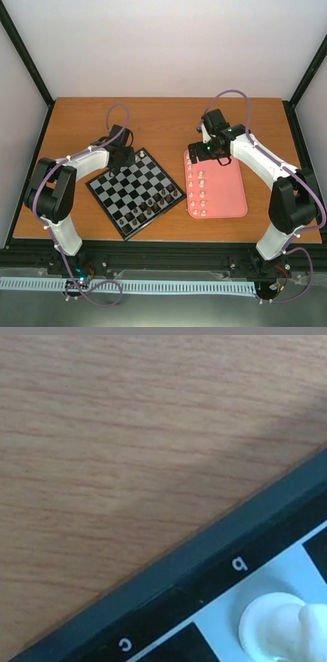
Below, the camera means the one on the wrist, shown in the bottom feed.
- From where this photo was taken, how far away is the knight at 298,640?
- 96 millimetres
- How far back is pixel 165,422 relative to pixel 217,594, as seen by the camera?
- 20 millimetres
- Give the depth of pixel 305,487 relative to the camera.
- 123 millimetres
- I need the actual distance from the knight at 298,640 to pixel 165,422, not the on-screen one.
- 67 millimetres
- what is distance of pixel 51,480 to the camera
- 130 millimetres
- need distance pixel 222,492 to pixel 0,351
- 66 millimetres
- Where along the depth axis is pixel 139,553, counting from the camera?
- 131 millimetres
